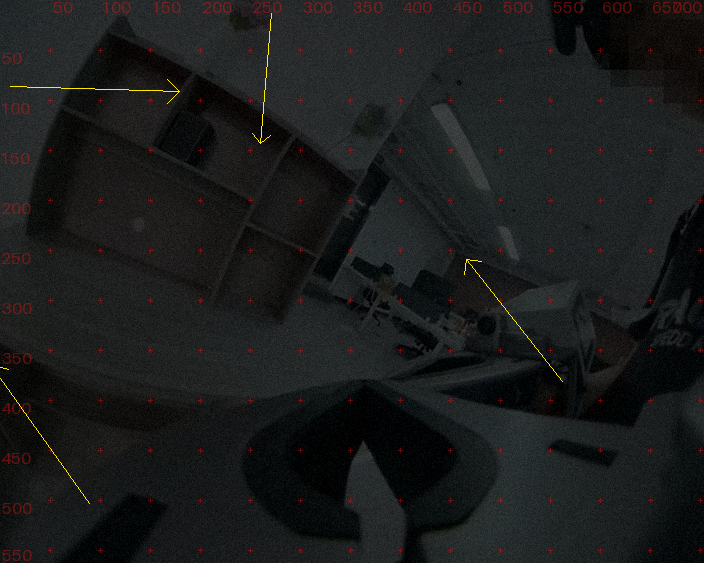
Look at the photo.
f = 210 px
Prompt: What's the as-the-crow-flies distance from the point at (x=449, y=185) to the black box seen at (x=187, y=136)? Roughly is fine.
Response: ~3.4 metres

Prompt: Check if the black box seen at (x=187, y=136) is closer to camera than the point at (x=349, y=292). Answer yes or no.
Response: yes

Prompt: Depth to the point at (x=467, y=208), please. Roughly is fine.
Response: 3.4 metres.

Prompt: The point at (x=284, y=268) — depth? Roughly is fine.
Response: Maybe 0.7 metres.

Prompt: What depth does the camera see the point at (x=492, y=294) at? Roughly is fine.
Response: The camera is 4.3 metres from the point at (x=492, y=294).

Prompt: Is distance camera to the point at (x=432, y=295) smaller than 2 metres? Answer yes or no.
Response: no

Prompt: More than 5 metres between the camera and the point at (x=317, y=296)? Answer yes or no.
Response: no

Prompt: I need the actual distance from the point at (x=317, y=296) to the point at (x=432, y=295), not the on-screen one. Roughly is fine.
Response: Approximately 1.8 metres.

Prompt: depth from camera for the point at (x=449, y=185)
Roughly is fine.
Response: Roughly 3.0 metres.

